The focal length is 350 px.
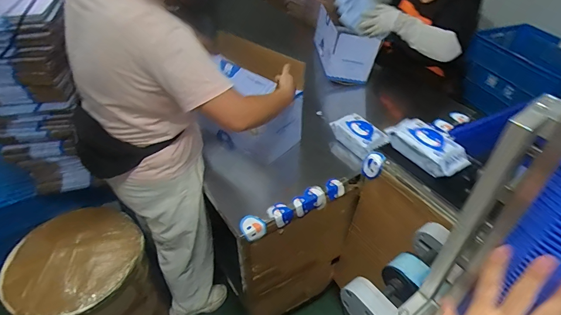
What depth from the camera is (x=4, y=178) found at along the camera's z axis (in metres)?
1.149

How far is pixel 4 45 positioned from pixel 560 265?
1202 millimetres

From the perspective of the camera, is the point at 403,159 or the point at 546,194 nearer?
the point at 546,194

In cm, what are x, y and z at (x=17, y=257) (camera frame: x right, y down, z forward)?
(-76.8, 29.4, 102.9)

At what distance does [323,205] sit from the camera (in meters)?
1.076

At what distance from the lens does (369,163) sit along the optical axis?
104.9cm

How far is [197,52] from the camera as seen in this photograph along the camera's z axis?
0.741 m

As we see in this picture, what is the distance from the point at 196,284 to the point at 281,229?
50.0cm

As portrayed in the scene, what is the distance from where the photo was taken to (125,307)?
1045 millimetres

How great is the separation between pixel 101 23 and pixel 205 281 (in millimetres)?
971

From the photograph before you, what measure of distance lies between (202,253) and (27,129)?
67.1cm

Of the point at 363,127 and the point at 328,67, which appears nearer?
the point at 363,127

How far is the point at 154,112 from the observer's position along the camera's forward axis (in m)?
0.843

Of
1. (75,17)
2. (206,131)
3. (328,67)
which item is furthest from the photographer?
(328,67)

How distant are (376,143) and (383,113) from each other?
675mm

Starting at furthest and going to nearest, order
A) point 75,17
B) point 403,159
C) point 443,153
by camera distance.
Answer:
1. point 403,159
2. point 443,153
3. point 75,17

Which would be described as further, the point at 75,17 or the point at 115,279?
the point at 115,279

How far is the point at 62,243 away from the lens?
1.064 m

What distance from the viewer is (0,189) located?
45.83 inches

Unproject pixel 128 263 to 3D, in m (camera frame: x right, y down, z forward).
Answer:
(-0.448, 0.311, 1.036)

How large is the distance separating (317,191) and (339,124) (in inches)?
11.73

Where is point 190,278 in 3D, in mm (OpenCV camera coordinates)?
(-323, 433, 1255)

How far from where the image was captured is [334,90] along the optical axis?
4.965 ft
